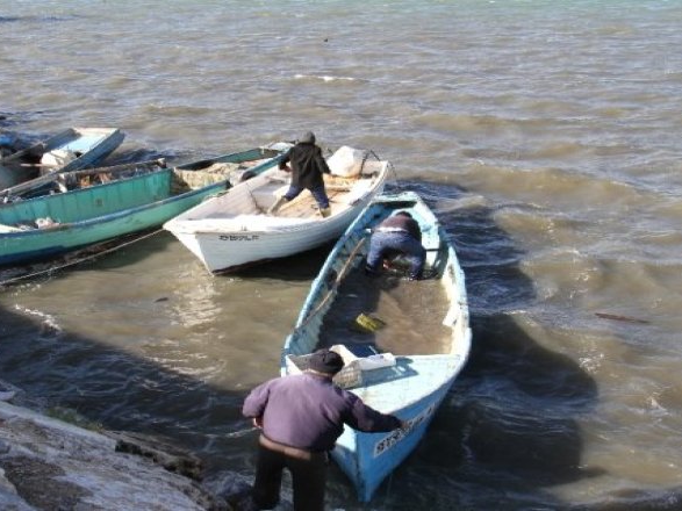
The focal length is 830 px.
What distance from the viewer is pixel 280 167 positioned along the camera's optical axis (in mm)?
15740

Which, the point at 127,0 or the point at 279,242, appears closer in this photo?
the point at 279,242

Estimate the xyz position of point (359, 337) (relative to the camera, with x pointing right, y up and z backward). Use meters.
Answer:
(0.24, -1.06, -10.79)

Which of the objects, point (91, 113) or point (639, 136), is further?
point (91, 113)

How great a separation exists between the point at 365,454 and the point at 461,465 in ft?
5.75

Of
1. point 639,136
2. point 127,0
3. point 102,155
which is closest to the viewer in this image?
point 102,155

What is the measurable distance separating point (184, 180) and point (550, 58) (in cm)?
2050

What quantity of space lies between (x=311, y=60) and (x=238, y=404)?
26.3 meters

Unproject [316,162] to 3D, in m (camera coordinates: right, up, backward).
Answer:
(-0.42, 1.60, -14.28)

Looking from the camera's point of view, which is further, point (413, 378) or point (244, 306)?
point (244, 306)

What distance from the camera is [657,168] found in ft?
63.9

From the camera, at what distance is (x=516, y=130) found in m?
23.1

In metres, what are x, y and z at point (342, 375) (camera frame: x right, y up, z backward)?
(0.01, -1.26, -8.75)

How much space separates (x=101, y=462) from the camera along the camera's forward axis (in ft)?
21.2

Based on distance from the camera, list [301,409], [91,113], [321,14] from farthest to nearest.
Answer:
[321,14] → [91,113] → [301,409]

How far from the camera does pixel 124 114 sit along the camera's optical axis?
2603 centimetres

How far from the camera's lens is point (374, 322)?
11.0 metres

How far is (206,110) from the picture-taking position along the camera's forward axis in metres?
26.0

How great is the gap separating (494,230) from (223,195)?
17.9 ft

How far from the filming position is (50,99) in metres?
28.4

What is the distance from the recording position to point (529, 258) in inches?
595

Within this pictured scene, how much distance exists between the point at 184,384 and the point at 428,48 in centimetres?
2830

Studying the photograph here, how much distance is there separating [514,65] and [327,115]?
32.0 feet
